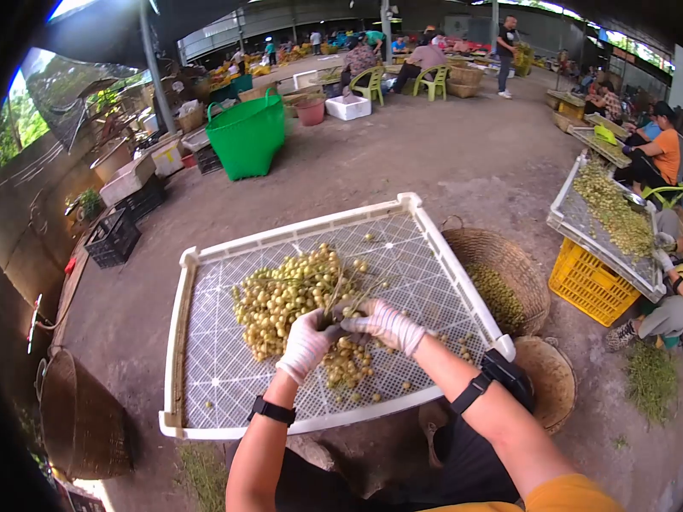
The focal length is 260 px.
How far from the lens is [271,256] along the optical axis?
765 millimetres

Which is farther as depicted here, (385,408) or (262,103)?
(262,103)

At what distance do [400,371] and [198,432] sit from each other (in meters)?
0.470

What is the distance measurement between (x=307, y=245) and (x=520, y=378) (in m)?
0.634

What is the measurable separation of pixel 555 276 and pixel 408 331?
0.899m

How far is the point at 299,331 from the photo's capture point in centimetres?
38.4

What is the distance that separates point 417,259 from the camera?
693 mm

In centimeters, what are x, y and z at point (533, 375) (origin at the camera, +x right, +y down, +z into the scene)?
(61.0, 40.0, 62.2)

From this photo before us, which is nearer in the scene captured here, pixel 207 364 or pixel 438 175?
pixel 207 364

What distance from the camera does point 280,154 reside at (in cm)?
191.4

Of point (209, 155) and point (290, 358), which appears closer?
point (290, 358)

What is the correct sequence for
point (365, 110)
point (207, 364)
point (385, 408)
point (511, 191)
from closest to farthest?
point (385, 408)
point (207, 364)
point (511, 191)
point (365, 110)

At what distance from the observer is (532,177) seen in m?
1.392

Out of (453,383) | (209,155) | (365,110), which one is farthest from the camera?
(365,110)

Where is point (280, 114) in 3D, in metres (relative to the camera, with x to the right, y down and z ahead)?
(-0.449, -0.965, 1.588)

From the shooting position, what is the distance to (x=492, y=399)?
0.887 feet

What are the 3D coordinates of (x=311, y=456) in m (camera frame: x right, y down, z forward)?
(-0.109, 0.581, 0.601)

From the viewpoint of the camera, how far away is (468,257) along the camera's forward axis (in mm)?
982

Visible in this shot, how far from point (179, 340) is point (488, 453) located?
73.0cm

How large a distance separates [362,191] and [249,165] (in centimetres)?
78.3

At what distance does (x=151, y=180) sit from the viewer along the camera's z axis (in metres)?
1.773

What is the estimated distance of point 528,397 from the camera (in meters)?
0.285

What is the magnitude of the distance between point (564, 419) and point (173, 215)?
2294 mm
